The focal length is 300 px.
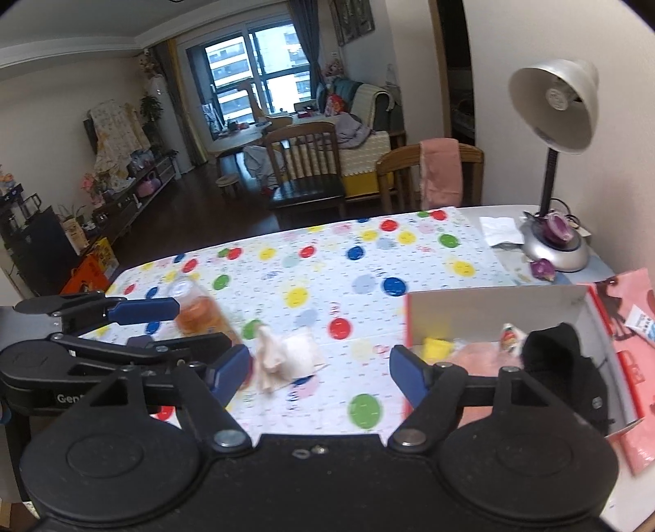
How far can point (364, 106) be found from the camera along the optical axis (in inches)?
76.69

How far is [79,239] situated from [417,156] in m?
2.715

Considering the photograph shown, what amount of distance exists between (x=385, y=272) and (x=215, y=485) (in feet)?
1.782

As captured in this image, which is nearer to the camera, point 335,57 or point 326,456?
point 326,456

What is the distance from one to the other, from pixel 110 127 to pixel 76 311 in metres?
4.008

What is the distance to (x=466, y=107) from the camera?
9.510 ft

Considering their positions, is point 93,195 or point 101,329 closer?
point 101,329

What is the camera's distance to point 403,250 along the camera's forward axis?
0.603m

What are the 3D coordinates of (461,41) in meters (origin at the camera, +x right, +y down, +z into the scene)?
(1.818, -3.079, 2.753)

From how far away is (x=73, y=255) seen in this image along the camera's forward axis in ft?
6.354

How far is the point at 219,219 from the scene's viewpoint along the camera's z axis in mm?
2699

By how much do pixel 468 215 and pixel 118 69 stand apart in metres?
4.792

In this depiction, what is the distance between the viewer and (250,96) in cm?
397.5

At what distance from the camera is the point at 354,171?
6.354ft

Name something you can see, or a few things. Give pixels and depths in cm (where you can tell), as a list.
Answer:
- red-sided cardboard box (491, 303): 35.0 cm
- silver desk lamp (548, 173): 46.1 cm
- pink packet (626, 311)
- polka-dot tablecloth (327, 265): 61.3 cm
- crumpled cream cloth (285, 356): 41.6 cm
- black cloth (568, 360): 22.4 cm

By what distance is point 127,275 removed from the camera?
29.96 inches

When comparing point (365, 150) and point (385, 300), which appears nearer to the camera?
point (385, 300)

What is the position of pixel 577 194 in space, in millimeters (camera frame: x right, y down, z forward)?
(640, -212, 543)
